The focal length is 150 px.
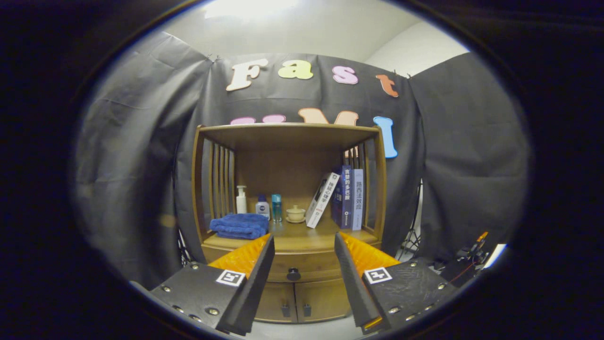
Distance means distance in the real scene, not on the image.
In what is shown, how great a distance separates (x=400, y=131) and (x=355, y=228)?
0.829 meters

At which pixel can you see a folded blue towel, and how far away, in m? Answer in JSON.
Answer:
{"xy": [239, 225], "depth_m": 0.424}

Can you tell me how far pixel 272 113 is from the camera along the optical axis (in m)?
0.795

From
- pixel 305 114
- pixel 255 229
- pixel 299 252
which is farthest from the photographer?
pixel 305 114

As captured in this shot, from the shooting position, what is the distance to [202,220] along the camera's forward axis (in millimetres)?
366

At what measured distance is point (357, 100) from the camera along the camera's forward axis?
877mm

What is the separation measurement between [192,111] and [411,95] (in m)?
1.684

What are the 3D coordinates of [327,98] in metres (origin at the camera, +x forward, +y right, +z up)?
(0.856, 0.141, 0.564)

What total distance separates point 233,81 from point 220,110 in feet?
0.936

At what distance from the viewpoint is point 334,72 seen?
0.888 meters

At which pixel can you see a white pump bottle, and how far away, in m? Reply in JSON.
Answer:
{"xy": [241, 199], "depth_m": 0.630}

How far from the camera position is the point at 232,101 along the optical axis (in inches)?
30.10

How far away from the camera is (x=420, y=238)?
884mm

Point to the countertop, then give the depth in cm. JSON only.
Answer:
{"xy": [302, 238], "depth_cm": 46.1}

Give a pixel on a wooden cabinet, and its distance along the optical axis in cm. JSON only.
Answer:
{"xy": [288, 141], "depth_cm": 56.4}

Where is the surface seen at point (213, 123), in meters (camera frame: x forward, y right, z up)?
(0.735, -0.531, 0.355)

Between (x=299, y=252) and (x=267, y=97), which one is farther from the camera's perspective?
(x=267, y=97)

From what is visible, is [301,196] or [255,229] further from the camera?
[301,196]

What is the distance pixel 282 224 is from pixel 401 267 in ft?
1.956

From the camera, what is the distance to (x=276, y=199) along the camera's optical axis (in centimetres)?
63.5

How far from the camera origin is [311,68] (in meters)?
0.870

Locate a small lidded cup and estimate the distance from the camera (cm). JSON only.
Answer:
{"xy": [296, 213], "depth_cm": 61.7}

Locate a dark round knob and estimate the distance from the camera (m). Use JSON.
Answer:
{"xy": [293, 274], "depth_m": 0.335}
